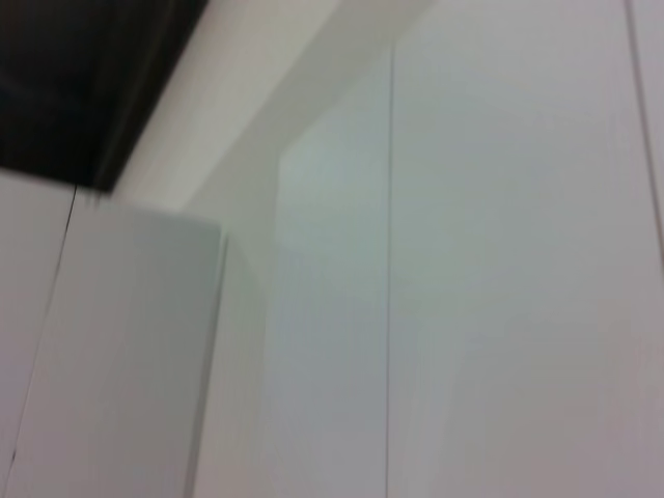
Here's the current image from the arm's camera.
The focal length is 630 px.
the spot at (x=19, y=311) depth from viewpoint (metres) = 1.21
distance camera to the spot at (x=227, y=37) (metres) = 1.62
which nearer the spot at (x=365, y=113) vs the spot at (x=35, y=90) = spot at (x=365, y=113)
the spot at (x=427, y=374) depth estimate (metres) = 0.72
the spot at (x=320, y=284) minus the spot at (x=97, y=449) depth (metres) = -0.24
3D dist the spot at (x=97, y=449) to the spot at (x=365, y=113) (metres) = 0.82
